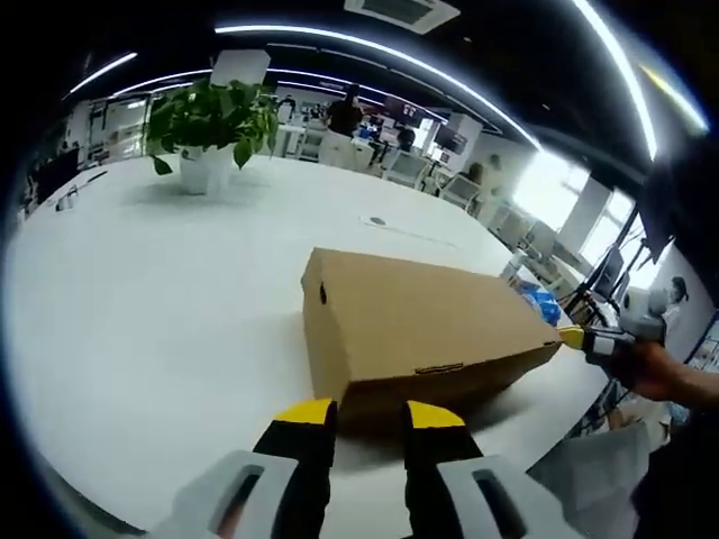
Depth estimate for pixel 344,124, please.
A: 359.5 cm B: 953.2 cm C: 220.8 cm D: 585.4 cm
C
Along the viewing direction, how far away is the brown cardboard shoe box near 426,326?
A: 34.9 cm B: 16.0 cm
B
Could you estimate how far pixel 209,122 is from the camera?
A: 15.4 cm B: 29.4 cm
B
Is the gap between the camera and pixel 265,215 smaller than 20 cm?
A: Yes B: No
B
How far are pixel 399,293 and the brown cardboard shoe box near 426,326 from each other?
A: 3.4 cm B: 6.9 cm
A
